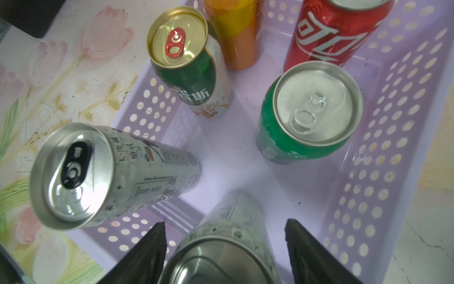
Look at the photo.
end effector lateral offset to the bright green can @ (x=307, y=117)	Right by 5.3 cm
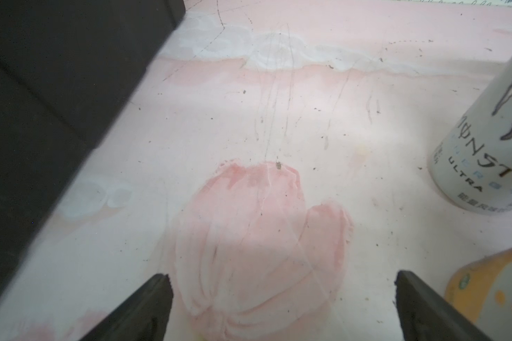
end effector lateral offset to the orange can @ (x=496, y=304)	Right by 8.6 cm
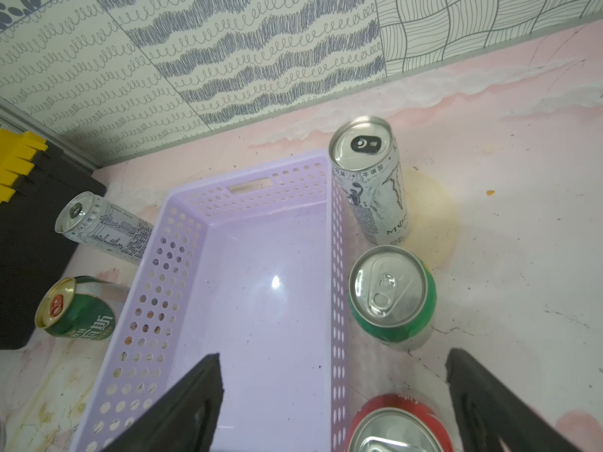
end effector lateral offset to the bright green can @ (x=391, y=297)	Right by 3.9 cm
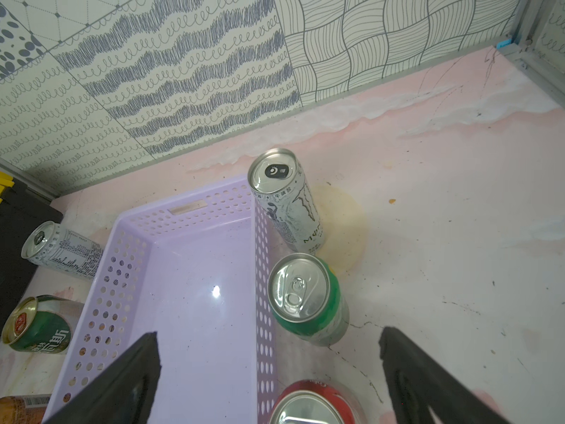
end effector lateral offset to the bright green can @ (x=307, y=297)	Right by 3.1 cm
